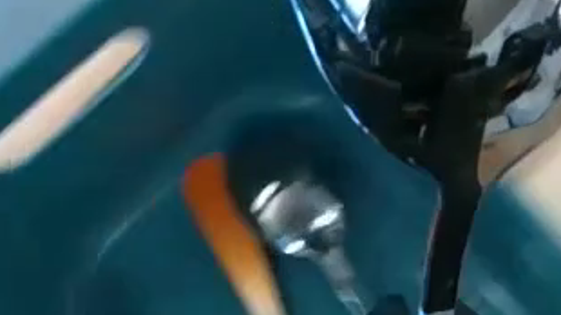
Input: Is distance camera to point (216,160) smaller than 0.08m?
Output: no
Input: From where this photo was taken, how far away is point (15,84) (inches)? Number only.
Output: 5.5
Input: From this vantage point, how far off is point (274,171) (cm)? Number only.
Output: 19.4
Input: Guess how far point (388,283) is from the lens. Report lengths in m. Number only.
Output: 0.184
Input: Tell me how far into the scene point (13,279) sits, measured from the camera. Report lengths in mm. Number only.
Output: 179
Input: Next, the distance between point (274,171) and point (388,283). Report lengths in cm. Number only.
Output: 5.2
